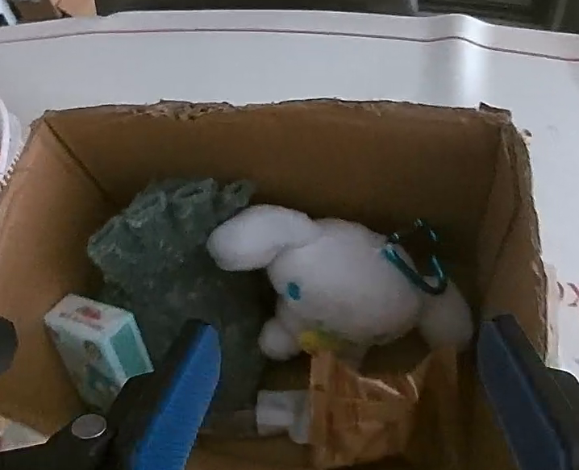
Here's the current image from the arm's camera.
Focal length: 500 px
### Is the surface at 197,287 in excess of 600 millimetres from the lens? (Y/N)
N.

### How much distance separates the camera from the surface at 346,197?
248 millimetres or so.

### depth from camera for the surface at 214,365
About 118 millimetres.

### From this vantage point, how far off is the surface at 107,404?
It's about 247 millimetres away.

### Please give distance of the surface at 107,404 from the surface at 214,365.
It's about 164 millimetres.

